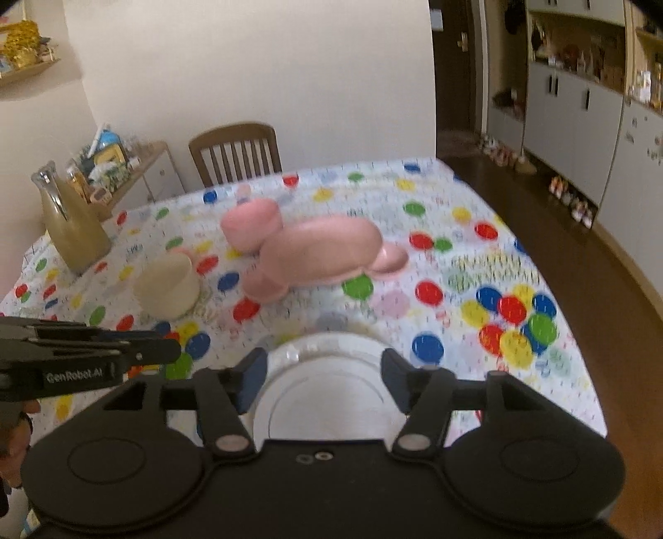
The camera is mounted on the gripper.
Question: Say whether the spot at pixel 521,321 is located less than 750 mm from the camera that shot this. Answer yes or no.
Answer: yes

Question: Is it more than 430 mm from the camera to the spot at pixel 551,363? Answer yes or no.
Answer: no

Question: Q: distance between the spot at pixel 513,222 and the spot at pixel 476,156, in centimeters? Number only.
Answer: 104.2

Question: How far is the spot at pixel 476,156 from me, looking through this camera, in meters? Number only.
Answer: 2.393

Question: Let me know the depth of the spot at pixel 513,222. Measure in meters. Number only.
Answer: 1.690

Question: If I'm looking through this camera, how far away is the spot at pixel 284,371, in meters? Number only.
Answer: 0.342

